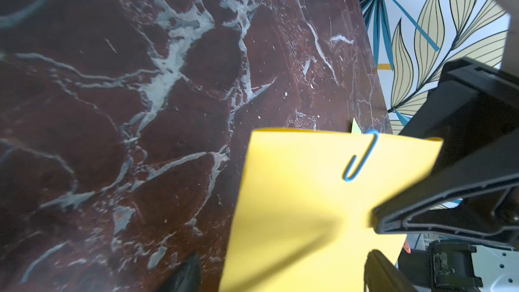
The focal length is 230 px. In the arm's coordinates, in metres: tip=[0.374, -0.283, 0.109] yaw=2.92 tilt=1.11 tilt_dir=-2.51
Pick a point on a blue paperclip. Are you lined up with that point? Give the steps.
Blue paperclip: pixel (361, 157)
Where the gripper would land if lowered vertically: (284, 259)
Gap right in the picture ≈ 0.004 m
Gap up in the picture ≈ 0.038 m
Picture right, in the arm's axes = (cos(yaw), sin(yaw)) = (cos(2.92), sin(2.92)) = (-0.976, 0.220)
Picture up, in the arm's axes = (-sin(yaw), cos(yaw)) = (-0.220, -0.976)
Move = gap right × picture right + gap up × picture up = 0.004 × (-0.976, 0.220) + 0.038 × (-0.220, -0.976) = (-0.012, -0.036) m
New position = tip + move = (0.374, -0.283) + (-0.012, -0.036) = (0.362, -0.319) m
Length of the move = √((-0.012)² + (-0.036)²) = 0.038 m
Lined up (within 0.02 m)? 0.038 ≥ 0.02, so no
